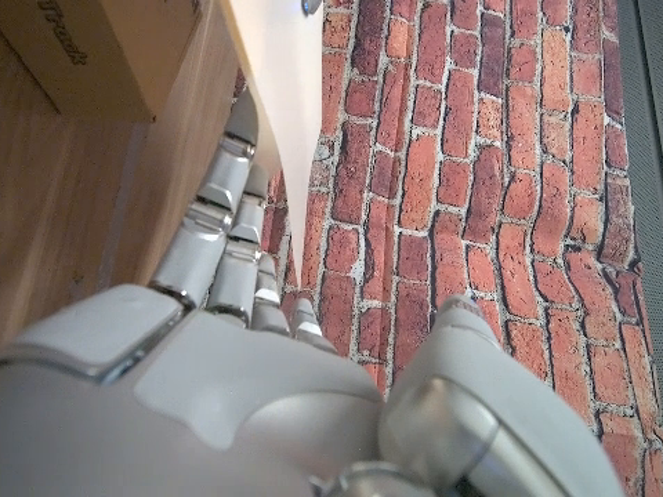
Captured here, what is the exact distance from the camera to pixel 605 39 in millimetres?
737

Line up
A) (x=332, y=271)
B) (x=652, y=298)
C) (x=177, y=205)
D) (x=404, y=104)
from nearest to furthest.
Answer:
(x=177, y=205) < (x=332, y=271) < (x=404, y=104) < (x=652, y=298)

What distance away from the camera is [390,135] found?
63.4 centimetres

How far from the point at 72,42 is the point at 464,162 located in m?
0.629

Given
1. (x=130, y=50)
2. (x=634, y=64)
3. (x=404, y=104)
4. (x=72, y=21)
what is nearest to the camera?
(x=72, y=21)

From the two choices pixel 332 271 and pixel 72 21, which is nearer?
pixel 72 21

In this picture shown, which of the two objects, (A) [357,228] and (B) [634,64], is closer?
(A) [357,228]

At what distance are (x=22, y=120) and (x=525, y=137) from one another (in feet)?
2.536

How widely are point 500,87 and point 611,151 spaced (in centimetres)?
25.1

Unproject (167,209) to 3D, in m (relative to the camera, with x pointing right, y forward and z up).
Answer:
(-0.215, 0.385, 0.047)

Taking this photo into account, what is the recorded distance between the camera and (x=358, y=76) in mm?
651

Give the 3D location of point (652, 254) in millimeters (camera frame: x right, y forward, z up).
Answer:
(1242, 1315, -26)

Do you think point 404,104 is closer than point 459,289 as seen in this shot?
No

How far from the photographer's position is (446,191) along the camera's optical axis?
2.068 feet

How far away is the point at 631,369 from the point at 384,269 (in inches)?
17.51

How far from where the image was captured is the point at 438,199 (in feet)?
2.057

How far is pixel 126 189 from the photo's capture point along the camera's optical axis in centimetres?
29.2

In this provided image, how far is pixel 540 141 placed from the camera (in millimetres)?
671

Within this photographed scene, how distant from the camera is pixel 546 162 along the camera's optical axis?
0.663 meters

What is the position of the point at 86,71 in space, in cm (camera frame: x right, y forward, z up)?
(-15.4, 18.2, 10.2)

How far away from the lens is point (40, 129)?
0.632 feet

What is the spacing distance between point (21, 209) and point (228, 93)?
48.1cm

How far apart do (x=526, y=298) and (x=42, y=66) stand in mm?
705
